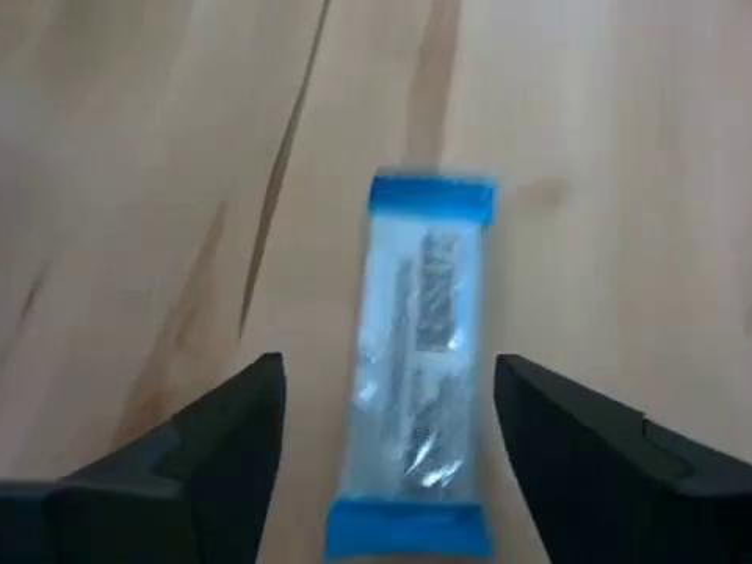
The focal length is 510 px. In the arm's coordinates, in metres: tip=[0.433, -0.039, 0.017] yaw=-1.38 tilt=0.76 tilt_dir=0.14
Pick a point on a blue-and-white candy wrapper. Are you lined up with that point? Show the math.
Blue-and-white candy wrapper: pixel (415, 364)
Going straight down, the gripper lands at: (385, 389)
Gap right in the image ≈ 0.007 m
Gap up in the image ≈ 0.007 m
Image right, in the arm's axes = (cos(yaw), sin(yaw)) = (cos(-1.38), sin(-1.38)) = (0.190, -0.982)
Image up, in the arm's axes = (-sin(yaw), cos(yaw)) = (0.982, 0.190)
Move = gap right * image right + gap up * image up = 0.007 * (0.190, -0.982) + 0.007 * (0.982, 0.190) = (0.008, -0.006) m
Goal = tip + move = (0.433, -0.039) + (0.008, -0.006) = (0.441, -0.045) m
Length of the move = sqrt(0.008^2 + (-0.006)^2) = 0.010 m
Lined up (within 0.02 m)? 0.010 < 0.02, so yes
